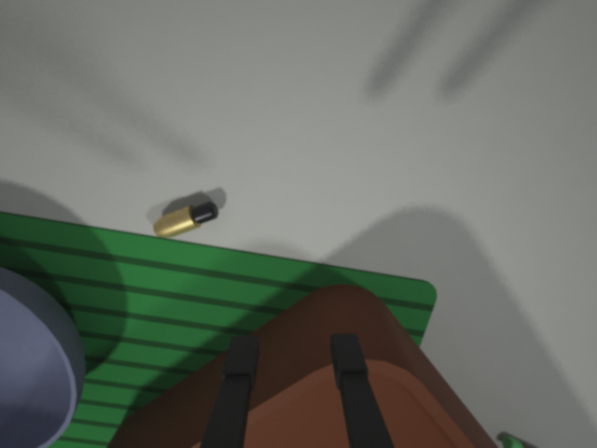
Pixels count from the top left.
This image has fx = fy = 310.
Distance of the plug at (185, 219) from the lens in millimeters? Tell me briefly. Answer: I'd estimate 186 millimetres.
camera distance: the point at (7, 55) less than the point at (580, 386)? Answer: Yes.
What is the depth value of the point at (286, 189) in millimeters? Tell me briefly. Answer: Depth: 195 millimetres.
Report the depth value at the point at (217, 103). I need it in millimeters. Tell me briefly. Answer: It's 180 millimetres away.
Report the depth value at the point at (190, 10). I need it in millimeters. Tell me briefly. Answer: I'd estimate 165 millimetres.
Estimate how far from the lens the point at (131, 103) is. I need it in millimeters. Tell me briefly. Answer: The point at (131, 103) sits about 180 millimetres away.
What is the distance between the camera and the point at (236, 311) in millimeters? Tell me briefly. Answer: Its depth is about 222 millimetres.
